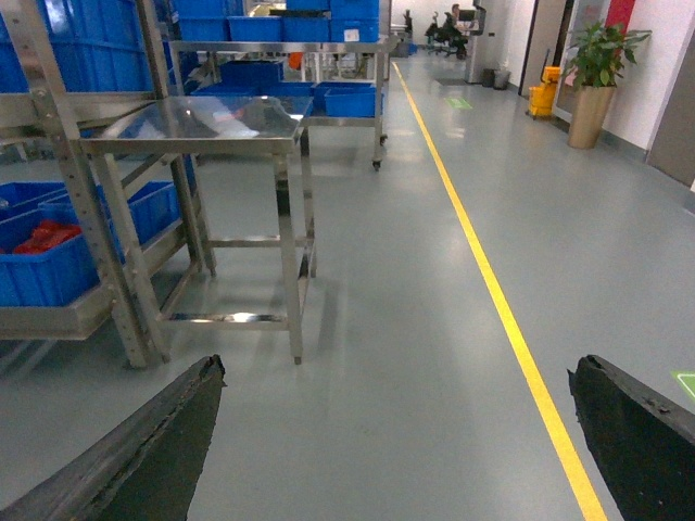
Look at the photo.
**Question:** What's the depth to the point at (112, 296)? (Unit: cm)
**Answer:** 131.3

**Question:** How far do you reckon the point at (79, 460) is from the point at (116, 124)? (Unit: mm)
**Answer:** 1413

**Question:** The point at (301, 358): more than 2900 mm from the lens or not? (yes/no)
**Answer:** no

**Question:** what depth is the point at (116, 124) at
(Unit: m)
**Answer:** 1.245

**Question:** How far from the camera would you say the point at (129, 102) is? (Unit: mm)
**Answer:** 1403

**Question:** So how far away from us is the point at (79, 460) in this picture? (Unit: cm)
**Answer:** 6.7

